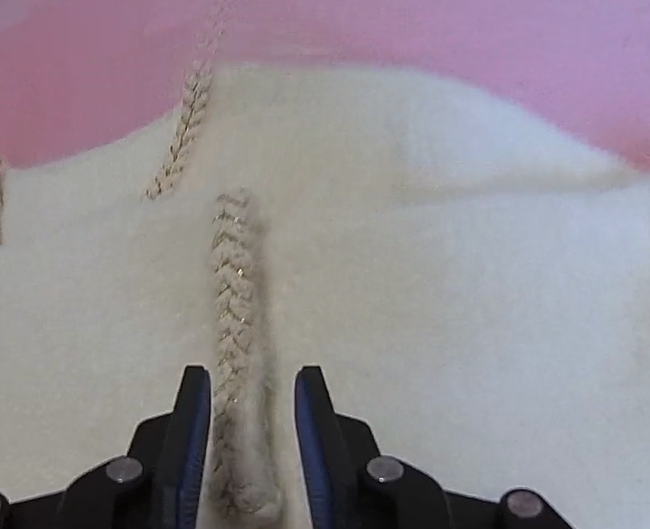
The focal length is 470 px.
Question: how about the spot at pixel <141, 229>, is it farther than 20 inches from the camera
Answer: No.

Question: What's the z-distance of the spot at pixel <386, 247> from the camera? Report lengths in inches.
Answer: 7.2 inches.

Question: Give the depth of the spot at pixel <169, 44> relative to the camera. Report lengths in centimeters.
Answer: 31.5 centimeters.

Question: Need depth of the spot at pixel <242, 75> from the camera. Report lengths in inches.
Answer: 9.2 inches.

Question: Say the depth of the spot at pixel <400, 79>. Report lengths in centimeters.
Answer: 21.5 centimeters.

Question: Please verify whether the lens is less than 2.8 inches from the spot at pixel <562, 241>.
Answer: No.

